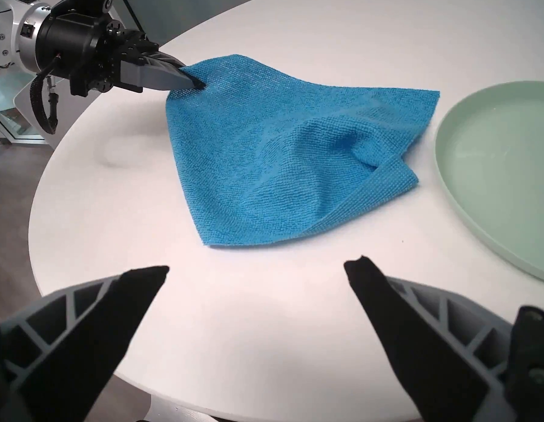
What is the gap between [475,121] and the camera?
222 millimetres

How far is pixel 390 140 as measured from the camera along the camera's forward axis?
8.50 inches

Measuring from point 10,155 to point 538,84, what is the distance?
4147 millimetres

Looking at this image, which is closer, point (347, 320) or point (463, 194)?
point (347, 320)

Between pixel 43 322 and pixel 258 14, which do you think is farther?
pixel 258 14

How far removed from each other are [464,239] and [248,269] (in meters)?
0.14

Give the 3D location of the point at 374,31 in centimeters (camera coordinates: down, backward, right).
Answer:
(-25.1, -38.6, 14.7)

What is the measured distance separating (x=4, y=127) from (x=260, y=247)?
4.22 m

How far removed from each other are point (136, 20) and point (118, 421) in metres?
1.55

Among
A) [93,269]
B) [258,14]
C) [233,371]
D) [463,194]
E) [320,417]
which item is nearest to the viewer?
[320,417]

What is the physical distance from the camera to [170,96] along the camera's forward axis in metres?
0.30

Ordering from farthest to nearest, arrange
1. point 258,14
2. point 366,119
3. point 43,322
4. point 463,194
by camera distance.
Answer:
point 258,14 → point 366,119 → point 463,194 → point 43,322

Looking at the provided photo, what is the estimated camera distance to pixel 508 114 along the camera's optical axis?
219mm

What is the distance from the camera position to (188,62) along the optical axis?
53.1 cm

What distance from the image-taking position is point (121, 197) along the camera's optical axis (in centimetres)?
31.2

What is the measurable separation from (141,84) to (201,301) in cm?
23.1

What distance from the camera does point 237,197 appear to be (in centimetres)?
25.3

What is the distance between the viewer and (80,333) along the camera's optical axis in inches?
2.57

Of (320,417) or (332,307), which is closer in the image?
(320,417)

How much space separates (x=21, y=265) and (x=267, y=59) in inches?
75.93

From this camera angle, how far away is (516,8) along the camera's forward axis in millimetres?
333

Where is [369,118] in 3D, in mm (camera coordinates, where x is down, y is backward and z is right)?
(-75, -238, 80)

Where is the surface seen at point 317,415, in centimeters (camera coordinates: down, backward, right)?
(10.4, -14.3, 2.3)
